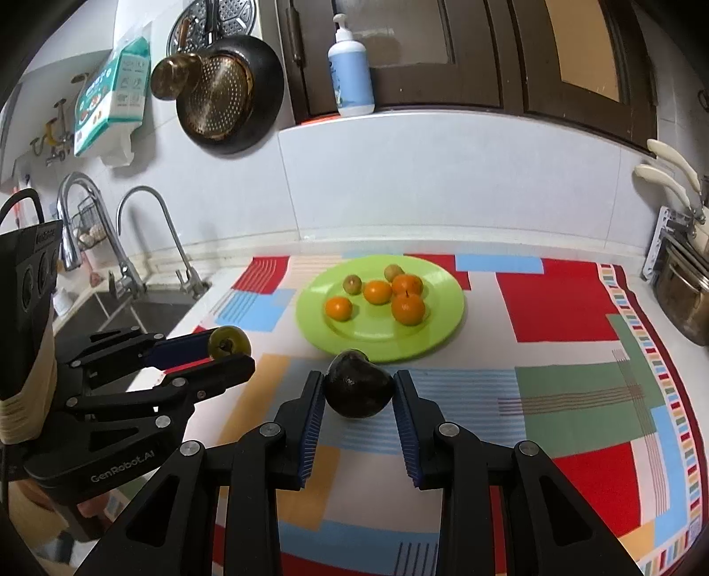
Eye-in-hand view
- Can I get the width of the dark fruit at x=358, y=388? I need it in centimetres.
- 3 centimetres or so.
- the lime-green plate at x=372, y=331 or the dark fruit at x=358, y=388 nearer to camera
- The dark fruit is the nearer one.
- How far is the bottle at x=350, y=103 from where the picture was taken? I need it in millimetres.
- The camera is 329 millimetres from the bottle at x=350, y=103.
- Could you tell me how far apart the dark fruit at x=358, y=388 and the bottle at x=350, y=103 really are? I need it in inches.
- ~16 inches
